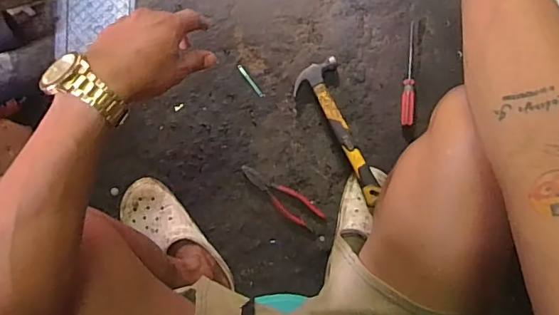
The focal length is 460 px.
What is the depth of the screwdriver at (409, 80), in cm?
87.3
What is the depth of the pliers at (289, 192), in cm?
86.9
